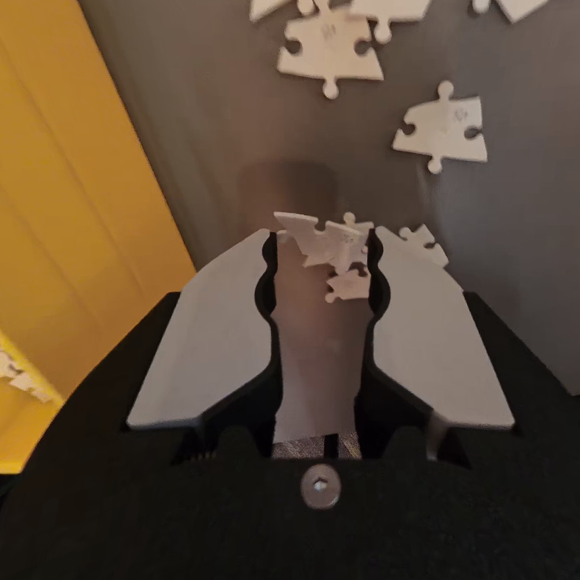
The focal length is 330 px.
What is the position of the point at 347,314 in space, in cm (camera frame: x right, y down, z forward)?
(3.7, 1.4, 20.1)

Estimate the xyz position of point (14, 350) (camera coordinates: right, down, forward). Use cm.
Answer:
(-6.5, 1.3, 8.9)

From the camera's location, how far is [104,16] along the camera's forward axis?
12.5 cm

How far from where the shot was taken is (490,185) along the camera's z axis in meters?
0.138

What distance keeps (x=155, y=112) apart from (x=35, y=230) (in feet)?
0.257

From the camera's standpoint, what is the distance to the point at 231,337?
0.082 metres

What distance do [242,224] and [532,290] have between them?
0.162 meters

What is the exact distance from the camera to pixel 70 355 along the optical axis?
0.105 metres

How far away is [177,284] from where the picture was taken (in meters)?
0.170

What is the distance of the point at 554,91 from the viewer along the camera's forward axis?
111mm

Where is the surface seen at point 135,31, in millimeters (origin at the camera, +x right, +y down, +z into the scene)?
(-59, -101, 126)

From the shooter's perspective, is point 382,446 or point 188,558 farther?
point 382,446

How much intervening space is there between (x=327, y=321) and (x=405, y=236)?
7.4cm

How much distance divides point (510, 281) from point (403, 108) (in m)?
0.111

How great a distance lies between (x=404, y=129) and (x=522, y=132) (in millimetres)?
49

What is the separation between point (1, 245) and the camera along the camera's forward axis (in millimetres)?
88

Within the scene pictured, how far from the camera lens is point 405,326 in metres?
0.080

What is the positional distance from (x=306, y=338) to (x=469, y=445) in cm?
16.3

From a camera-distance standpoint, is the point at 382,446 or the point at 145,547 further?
the point at 382,446

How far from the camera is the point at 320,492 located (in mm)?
55
